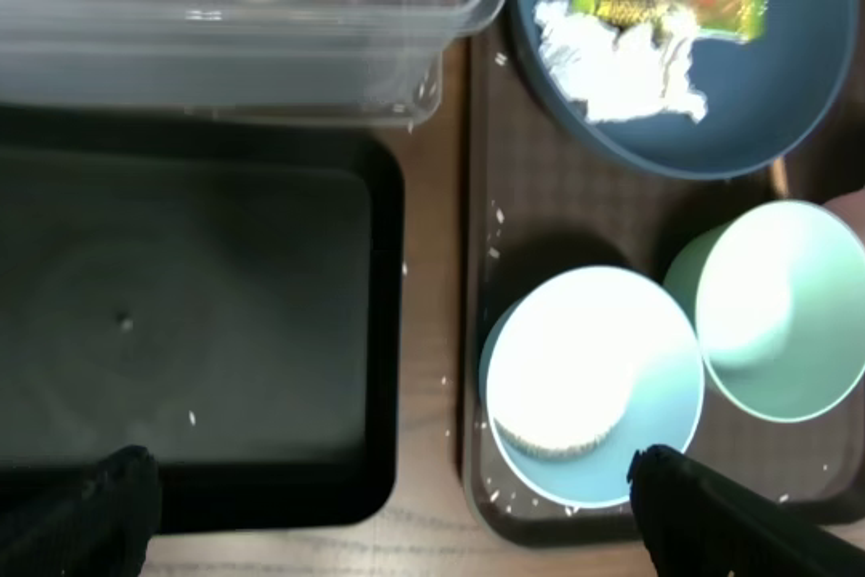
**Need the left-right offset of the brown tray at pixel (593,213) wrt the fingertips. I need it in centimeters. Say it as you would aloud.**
Twelve centimetres to the right.

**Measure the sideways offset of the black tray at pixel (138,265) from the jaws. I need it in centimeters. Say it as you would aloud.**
Thirteen centimetres to the left.

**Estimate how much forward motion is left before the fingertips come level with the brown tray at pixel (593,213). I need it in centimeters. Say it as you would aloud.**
Twenty-three centimetres.

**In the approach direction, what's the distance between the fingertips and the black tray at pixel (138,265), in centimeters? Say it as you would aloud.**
Seventeen centimetres.

